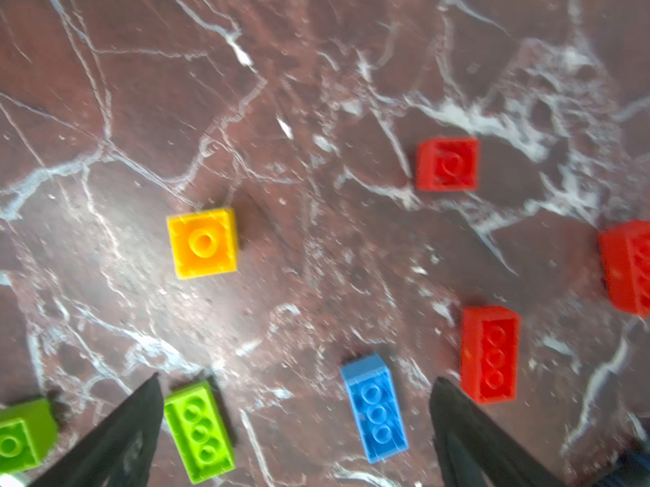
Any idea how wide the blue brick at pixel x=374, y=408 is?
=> 34 mm
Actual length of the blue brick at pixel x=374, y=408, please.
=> 73 mm
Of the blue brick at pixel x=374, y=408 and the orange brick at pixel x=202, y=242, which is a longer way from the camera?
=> the blue brick
